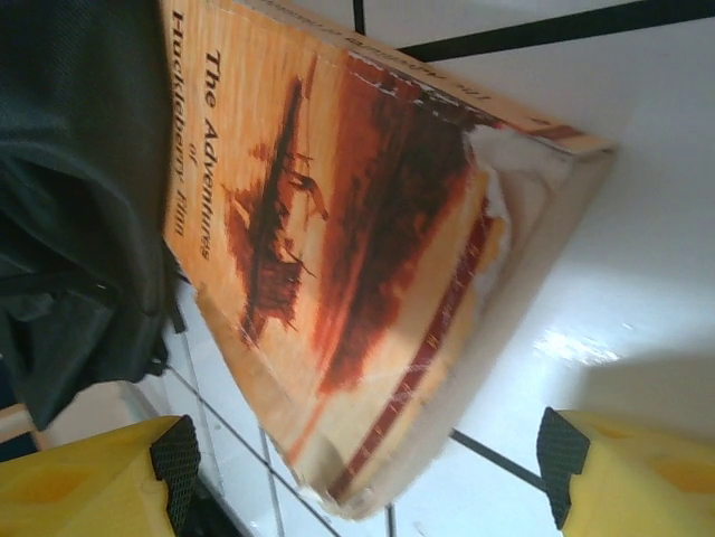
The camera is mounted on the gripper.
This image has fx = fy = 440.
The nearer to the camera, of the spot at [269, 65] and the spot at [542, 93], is the spot at [542, 93].
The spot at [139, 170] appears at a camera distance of 16 centimeters.
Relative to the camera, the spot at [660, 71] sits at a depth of 7 centimeters.
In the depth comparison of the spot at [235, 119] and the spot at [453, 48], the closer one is the spot at [453, 48].
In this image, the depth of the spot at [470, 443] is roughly 12 centimeters.
